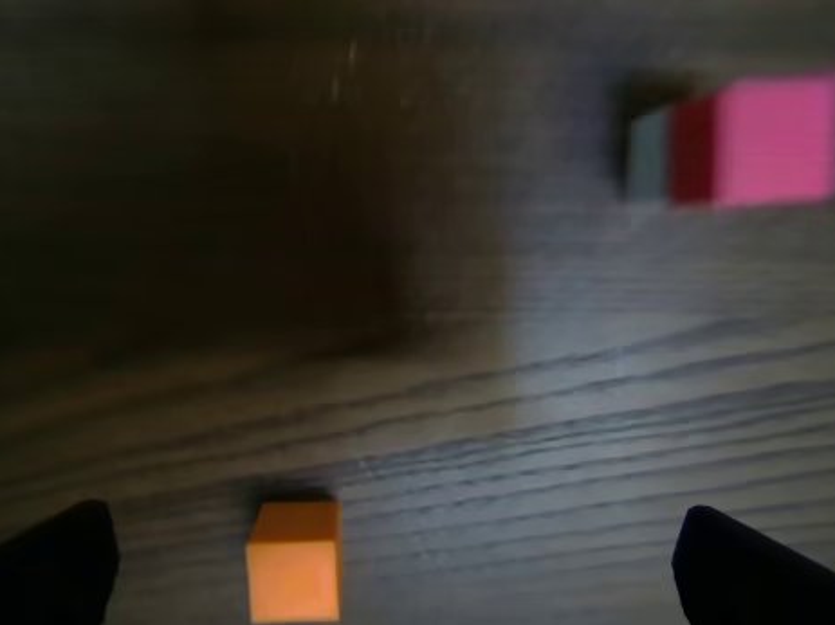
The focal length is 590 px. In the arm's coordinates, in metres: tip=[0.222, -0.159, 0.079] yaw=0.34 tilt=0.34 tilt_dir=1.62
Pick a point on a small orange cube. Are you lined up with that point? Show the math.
Small orange cube: at (294, 559)
Going straight down, the gripper lands at: (379, 397)
Offset right in the image ≈ -0.025 m
Offset up in the image ≈ -0.040 m
Image right, in the arm's axes = (cos(yaw), sin(yaw)) = (cos(0.34), sin(0.34)) = (0.943, 0.333)
Image up, in the arm's axes = (-sin(yaw), cos(yaw)) = (-0.333, 0.943)
Move = offset right × image right + offset up × image up = -0.025 × (0.943, 0.333) + (-0.040) × (-0.333, 0.943) = (-0.010, -0.046) m
Target = tip + move = (0.222, -0.159) + (-0.010, -0.046) = (0.212, -0.205) m
Length of the move = √((-0.010)² + (-0.046)²) = 0.047 m
Lined up (within 0.02 m)? 0.047 ≥ 0.02, so no
